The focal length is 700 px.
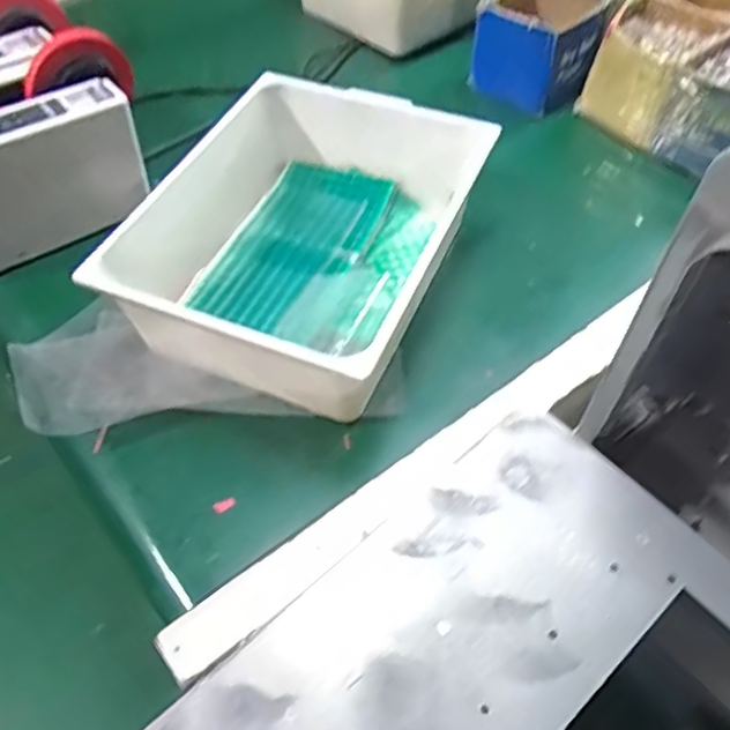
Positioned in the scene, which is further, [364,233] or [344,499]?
[364,233]

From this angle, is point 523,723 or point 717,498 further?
point 717,498

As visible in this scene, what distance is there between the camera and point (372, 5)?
3.408 feet

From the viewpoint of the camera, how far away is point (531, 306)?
2.474 feet

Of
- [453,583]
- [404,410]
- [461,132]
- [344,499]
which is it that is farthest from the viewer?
[461,132]

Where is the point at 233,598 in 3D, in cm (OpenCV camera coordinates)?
(-10.5, 18.8, 56.0)

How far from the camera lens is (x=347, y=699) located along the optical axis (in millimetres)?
392

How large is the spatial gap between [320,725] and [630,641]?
185 millimetres

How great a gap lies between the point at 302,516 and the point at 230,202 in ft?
1.22

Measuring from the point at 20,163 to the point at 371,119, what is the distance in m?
0.40

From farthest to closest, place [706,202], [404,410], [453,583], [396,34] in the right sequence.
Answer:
[396,34] → [404,410] → [453,583] → [706,202]

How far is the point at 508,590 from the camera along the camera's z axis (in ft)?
1.39

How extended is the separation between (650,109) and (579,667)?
0.70 m

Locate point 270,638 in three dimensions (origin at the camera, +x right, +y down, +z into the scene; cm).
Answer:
(-5.5, 16.0, 40.7)

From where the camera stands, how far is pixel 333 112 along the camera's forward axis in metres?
0.85

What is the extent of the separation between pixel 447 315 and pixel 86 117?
1.428 ft

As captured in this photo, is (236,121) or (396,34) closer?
(236,121)

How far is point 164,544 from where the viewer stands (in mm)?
584

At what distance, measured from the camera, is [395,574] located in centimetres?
43.1

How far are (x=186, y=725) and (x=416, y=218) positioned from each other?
583 mm

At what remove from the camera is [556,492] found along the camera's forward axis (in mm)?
463

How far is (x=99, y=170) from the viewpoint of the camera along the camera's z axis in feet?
2.75

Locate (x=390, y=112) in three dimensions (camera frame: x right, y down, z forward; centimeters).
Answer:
(2.9, -28.4, 78.3)
